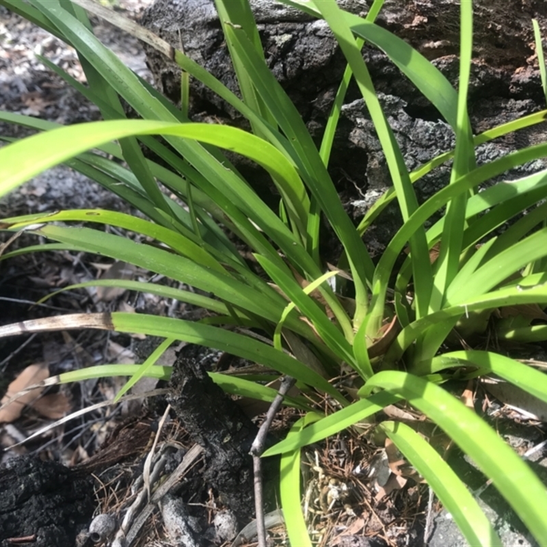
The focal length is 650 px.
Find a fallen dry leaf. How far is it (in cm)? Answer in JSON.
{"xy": [52, 406], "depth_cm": 68.2}
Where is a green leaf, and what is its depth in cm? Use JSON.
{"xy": [334, 422], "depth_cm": 39.2}
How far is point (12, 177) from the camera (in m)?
0.251
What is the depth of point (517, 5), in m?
0.505
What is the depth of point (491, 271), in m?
0.373
